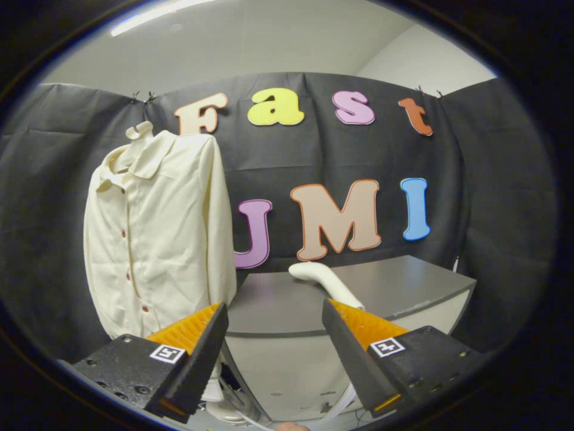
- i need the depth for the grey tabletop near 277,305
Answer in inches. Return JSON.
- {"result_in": 13.6}
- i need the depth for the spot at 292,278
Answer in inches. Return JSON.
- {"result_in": 19.8}
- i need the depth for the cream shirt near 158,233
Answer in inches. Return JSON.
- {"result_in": 11.4}
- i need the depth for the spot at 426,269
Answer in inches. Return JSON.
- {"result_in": 16.8}
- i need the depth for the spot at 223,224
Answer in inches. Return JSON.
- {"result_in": 13.2}
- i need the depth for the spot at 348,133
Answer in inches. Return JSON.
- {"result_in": 27.3}
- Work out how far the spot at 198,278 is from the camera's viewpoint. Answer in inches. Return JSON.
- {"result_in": 11.2}
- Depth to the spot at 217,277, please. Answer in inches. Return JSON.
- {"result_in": 12.1}
